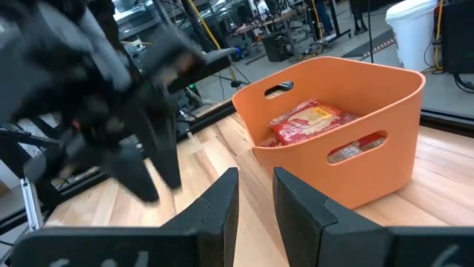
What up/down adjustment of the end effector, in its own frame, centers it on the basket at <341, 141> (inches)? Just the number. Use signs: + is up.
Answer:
-1.1
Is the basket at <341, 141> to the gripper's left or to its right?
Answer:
right
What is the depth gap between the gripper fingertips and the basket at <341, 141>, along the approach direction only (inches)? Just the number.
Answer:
4.2
